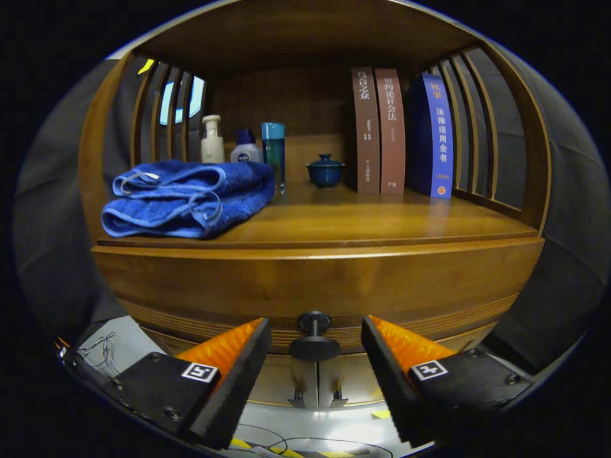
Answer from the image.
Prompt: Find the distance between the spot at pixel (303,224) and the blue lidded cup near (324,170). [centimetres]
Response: Approx. 20.3 cm

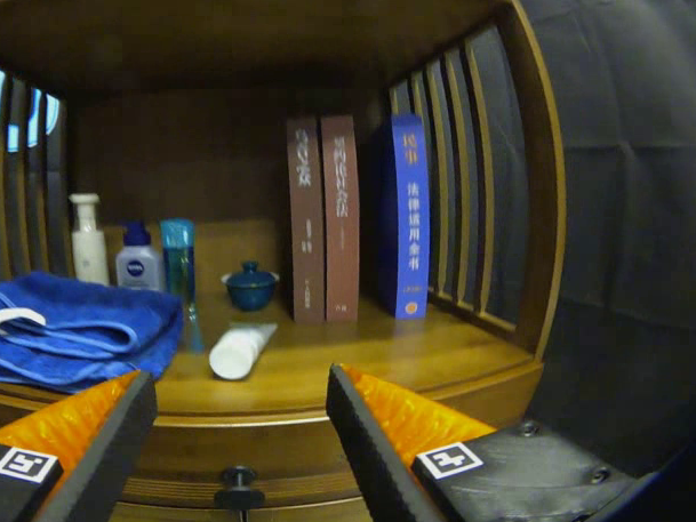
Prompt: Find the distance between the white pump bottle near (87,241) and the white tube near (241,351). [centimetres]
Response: Approx. 26.8 cm

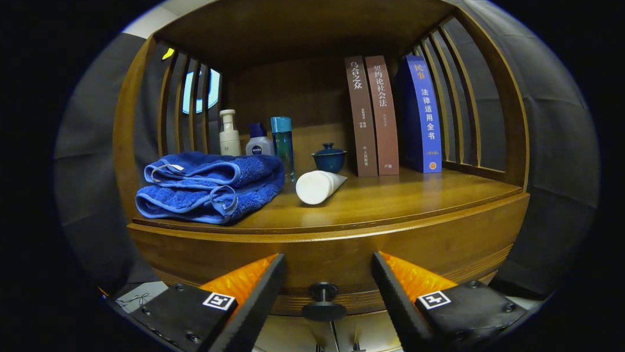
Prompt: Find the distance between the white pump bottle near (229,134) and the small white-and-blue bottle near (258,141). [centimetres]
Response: Approx. 6.5 cm

